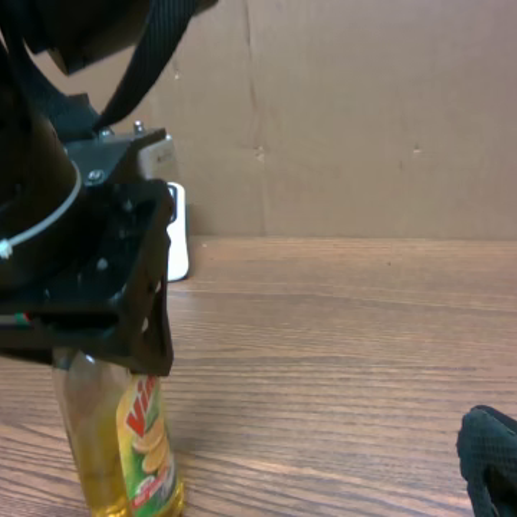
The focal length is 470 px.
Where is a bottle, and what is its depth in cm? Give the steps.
Pixel: (108, 397)
Edge pixels: (68, 443), (164, 422)
Apparent size = sqrt((164 - 68)**2 + (443 - 422)**2) = 98 px
Actual size ~ 4.7 cm
Depth = focal length * actual size / apparent size = 470 * 4.7 / 98 = 22.5 cm
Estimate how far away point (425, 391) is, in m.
0.35
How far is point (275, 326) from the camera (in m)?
0.45
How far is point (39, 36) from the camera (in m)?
0.13
